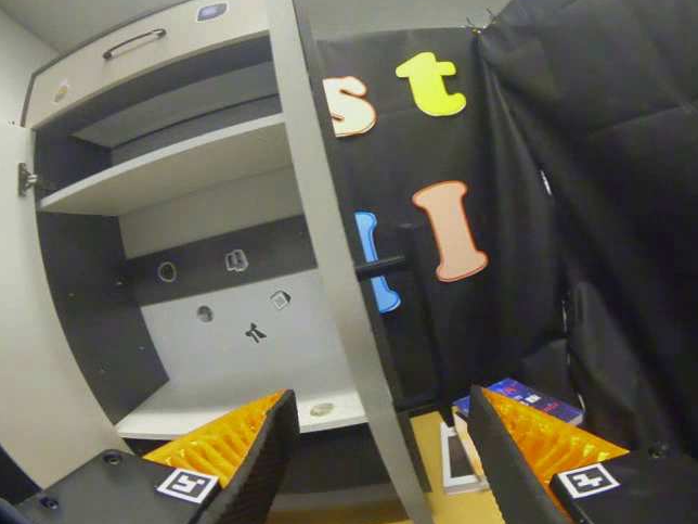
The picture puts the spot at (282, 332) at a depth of 69 cm.
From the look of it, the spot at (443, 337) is 99 cm from the camera.
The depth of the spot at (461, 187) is 99 cm.
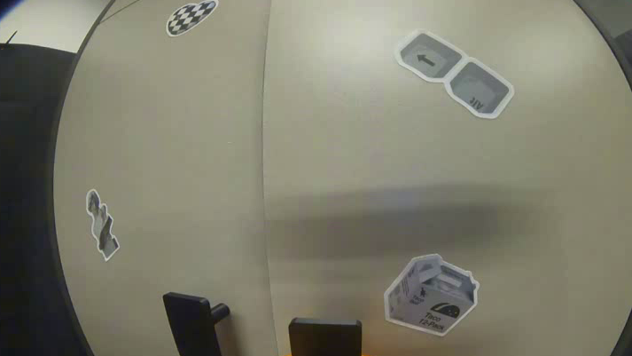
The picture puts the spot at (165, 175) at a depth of 16 cm.
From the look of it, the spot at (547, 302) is 10 cm from the camera.
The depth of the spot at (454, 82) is 13 cm.
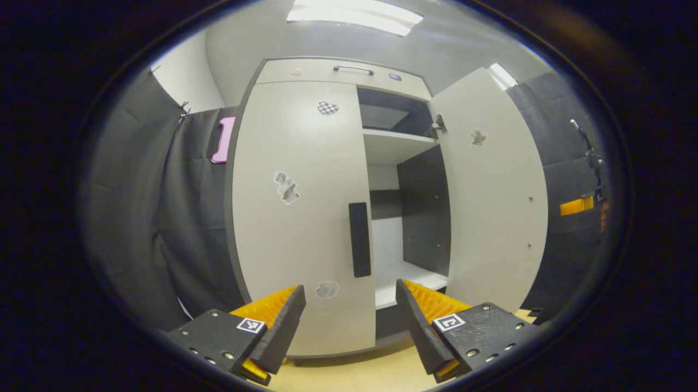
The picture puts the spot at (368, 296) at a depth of 31 cm.
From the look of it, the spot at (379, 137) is 38 cm from the camera.
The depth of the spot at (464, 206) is 36 cm.
